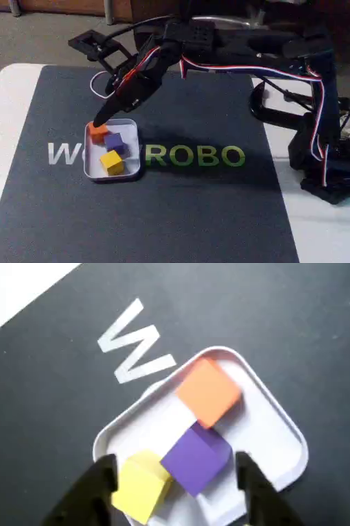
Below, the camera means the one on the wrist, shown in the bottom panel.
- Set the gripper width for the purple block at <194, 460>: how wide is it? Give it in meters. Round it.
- About 0.03 m.
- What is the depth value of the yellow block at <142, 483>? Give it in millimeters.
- About 122 mm.
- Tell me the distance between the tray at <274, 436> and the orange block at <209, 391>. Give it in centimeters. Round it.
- Roughly 5 cm in a straight line.
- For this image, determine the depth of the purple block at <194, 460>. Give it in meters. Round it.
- That's 0.12 m.
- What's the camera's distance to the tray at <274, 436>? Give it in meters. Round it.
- About 0.14 m.
